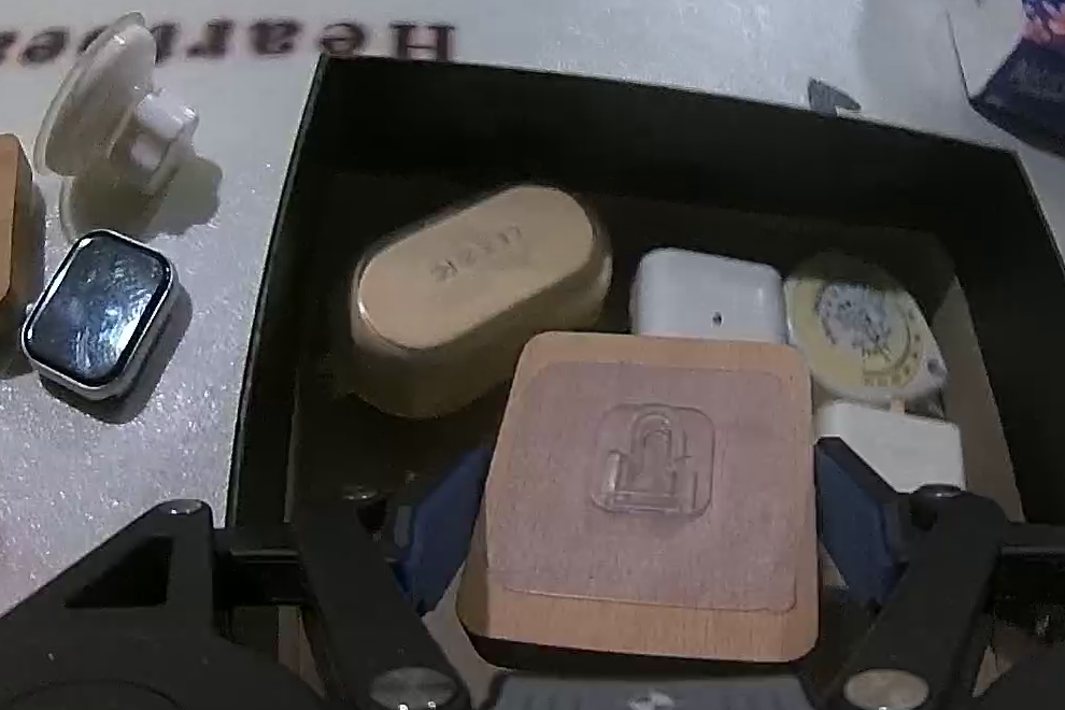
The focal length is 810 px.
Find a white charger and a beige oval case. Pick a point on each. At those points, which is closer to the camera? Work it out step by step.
White charger: pixel (706, 297), depth: about 21.0 cm
Beige oval case: pixel (480, 308), depth: about 17.7 cm
Comparison: 17.7 < 21.0
Answer: beige oval case
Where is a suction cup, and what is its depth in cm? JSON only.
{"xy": [114, 119], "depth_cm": 18.6}
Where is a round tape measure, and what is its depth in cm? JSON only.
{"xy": [867, 335], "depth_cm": 23.1}
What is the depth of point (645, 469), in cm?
12.8
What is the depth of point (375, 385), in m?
0.17
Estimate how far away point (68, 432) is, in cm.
16.7
